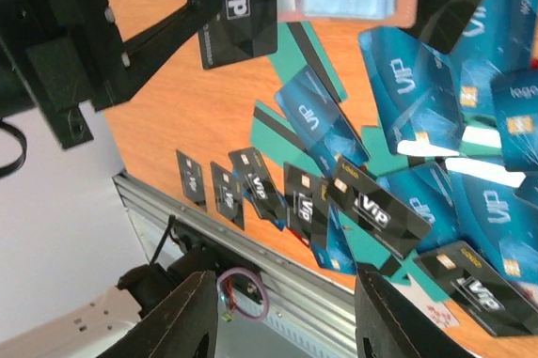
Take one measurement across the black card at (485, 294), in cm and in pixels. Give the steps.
Actual size ≈ 8.2 cm
Opposite edges: (436, 249), (527, 334)
Size in pixels = sqrt((527 - 436)^2 + (334 - 249)^2) = 125 px
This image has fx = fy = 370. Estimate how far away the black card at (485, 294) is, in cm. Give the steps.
Distance from the camera = focal length * actual size / size in pixels = 370 * 8.2 / 125 = 24.3 cm
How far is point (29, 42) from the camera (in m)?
0.128
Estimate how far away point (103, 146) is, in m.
0.705
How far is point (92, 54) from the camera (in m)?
0.159
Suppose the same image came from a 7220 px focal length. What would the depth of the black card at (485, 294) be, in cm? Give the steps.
Distance from the camera = focal length * actual size / size in pixels = 7220 * 8.2 / 125 = 473.6 cm
